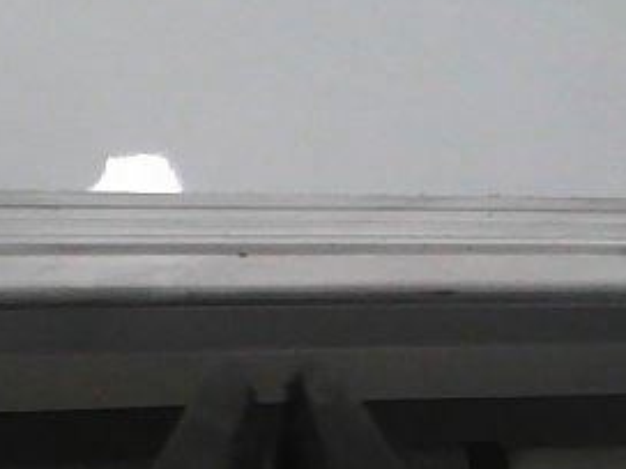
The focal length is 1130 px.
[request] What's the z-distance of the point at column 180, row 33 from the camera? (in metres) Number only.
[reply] 0.210
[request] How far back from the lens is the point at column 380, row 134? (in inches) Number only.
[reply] 8.7
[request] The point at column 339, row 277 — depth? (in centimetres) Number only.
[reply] 21.4
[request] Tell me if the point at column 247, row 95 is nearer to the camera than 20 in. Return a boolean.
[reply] true
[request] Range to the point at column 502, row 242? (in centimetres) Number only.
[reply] 22.5
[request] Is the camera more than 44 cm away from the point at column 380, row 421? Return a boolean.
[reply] false
